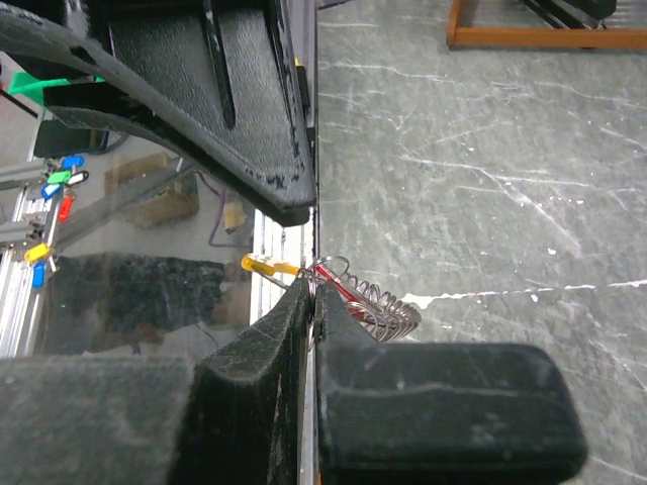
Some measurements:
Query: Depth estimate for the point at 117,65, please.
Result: 12.5cm
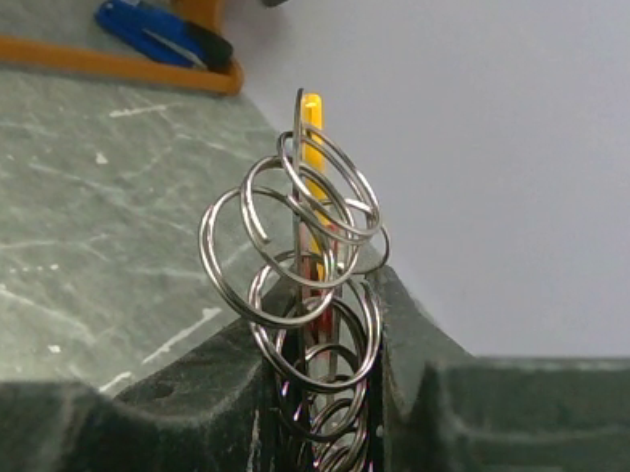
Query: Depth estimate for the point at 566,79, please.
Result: 64.2cm
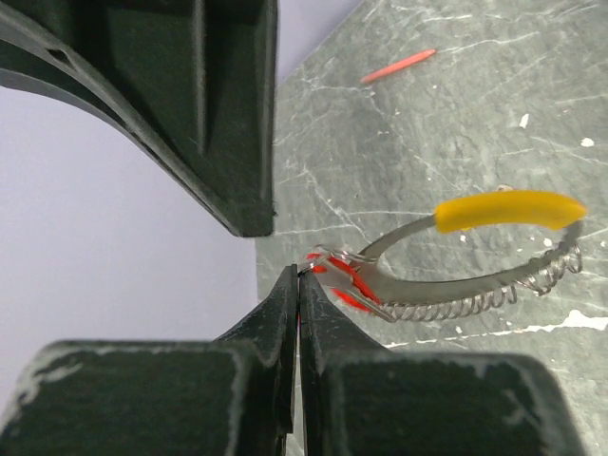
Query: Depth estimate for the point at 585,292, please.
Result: 35.5cm
